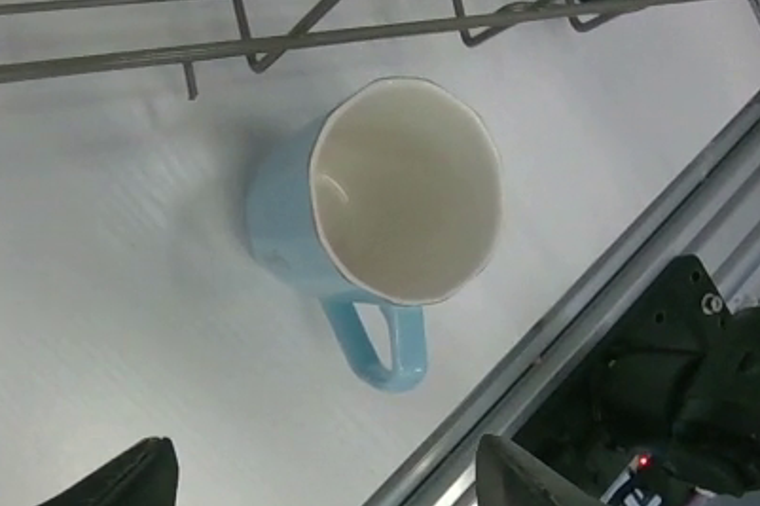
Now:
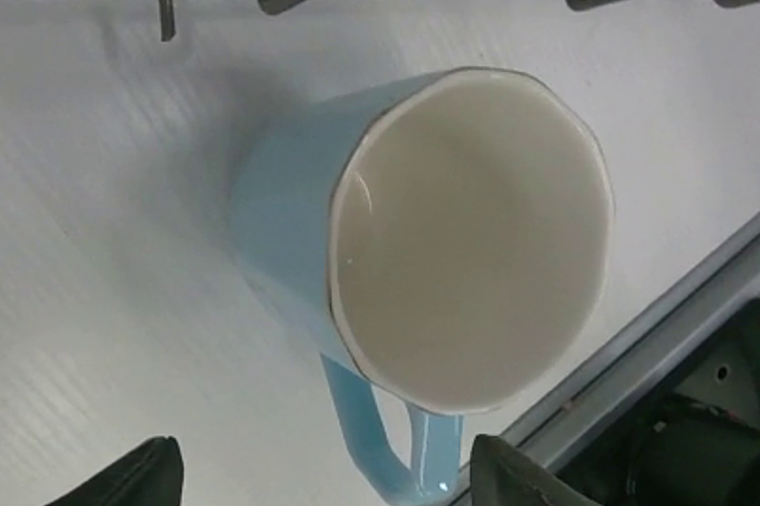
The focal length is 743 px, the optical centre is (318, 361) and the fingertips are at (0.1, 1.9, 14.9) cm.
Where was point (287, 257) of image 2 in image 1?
[290, 220]
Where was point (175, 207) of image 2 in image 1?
[208, 221]
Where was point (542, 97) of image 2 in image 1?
[435, 90]
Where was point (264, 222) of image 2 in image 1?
[272, 208]
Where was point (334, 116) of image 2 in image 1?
[309, 124]
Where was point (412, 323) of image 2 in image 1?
[383, 263]
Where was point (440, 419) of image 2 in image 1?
[406, 311]
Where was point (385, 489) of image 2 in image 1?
[376, 382]
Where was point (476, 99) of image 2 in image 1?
[394, 97]
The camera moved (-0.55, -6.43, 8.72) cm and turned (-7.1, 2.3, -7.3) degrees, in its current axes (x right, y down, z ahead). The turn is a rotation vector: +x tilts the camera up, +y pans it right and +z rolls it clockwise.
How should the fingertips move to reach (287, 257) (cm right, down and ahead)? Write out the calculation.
Match in image 1: (290, 220)
Lens distortion: small
With the camera's turn undone = (290, 220) rotated by (7.1, -2.3, 7.3) degrees = (284, 117)
Disparity in y = 117 - 257 = -140 px
Pixels from centre = 117 - 361 = -244 px
Depth = (focal length · move down - pixels from centre · move ahead) / disparity = (743 · (-6.43) - (-244) · 8.72) / (-140) = (-4777.49 - (-2127.68)) / (-140) = -2649.81 / (-140) = 18.9 cm
Right of the camera = (x - centre x) · depth / focal length = (287 - 318) · 18.9 / 743 = -0.8 cm
Down from the camera = (y - centre y) · depth / focal length = (257 - 361) · 18.9 / 743 = -2.6 cm
From the fingertips = (right, down, depth) - fingertips = (-0.8, -2.6, 18.9) - (0.1, 1.9, 14.9) = (-0.9, -4.5, 4.0) cm
Between the fingers? no
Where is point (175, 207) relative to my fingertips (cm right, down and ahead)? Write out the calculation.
Match in image 1: (208, 221)
Lens distortion: small
With the camera's turn undone = (208, 221) rotated by (7.1, -2.3, 7.3) degrees = (199, 106)
Disparity in y = 106 - 207 = -101 px
Pixels from centre = 106 - 361 = -255 px
Depth = (focal length · move down - pixels from centre · move ahead) / disparity = (743 · (-6.43) - (-255) · 8.72) / (-101) = (-4777.49 - (-2223.6)) / (-101) = -2553.89 / (-101) = 25.3 cm
Right of the camera = (x - centre x) · depth / focal length = (175 - 318) · 25.3 / 743 = -4.9 cm
Down from the camera = (y - centre y) · depth / focal length = (207 - 361) · 25.3 / 743 = -5.2 cm
From the fingertips = (right, down, depth) - fingertips = (-4.9, -5.2, 25.3) - (0.1, 1.9, 14.9) = (-5.0, -7.1, 10.4) cm
Between the fingers? no
